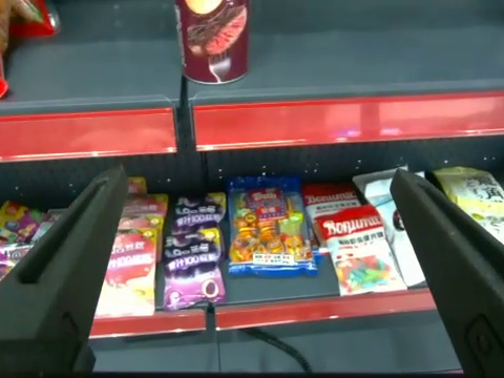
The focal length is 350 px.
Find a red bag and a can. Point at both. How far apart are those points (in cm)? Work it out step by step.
Red bag: at (34, 22), depth ≈ 41.4 cm
Can: at (211, 19), depth ≈ 28.1 cm
Offset across the image ≈ 23.2 cm
Depth offset = 41.4 − 28.1 = 13.3 cm
Distance = √(offset across the image² + depth offset²) = √(23.2² + 13.3²) = 26.7 cm
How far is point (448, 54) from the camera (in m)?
0.360
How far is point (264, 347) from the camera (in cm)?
94.5
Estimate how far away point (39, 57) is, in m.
0.379
